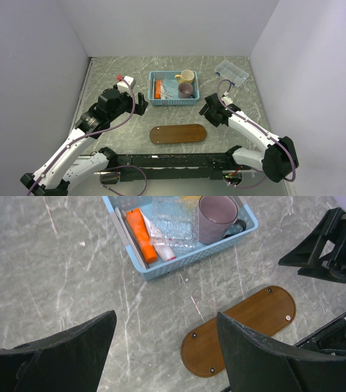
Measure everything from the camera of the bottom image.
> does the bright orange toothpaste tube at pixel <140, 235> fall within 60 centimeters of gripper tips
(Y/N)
Y
